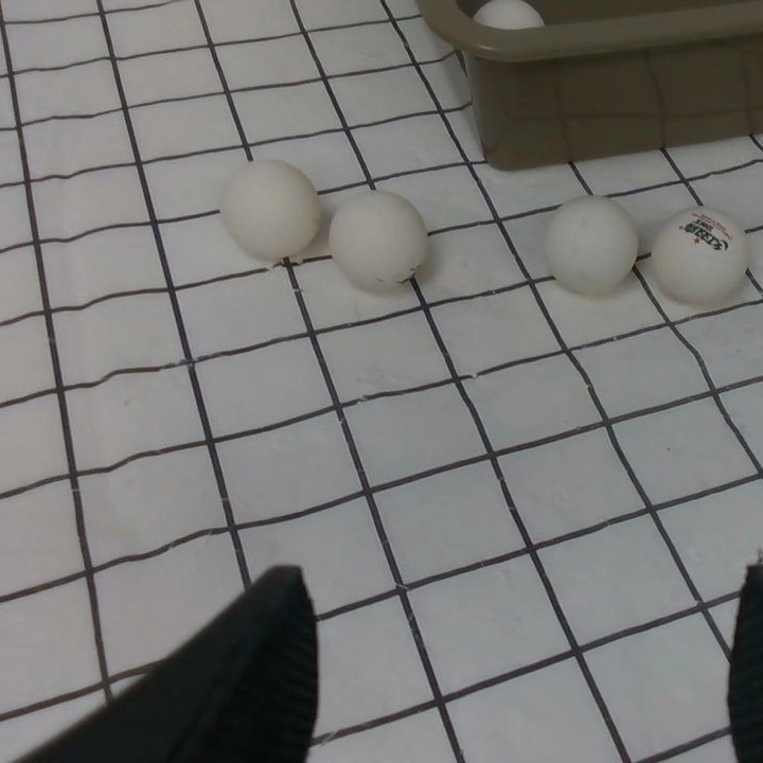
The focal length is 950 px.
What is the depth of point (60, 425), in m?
0.36
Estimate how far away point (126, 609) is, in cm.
31.6
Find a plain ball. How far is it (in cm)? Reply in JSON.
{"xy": [269, 199], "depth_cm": 39.2}
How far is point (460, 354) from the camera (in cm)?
39.2
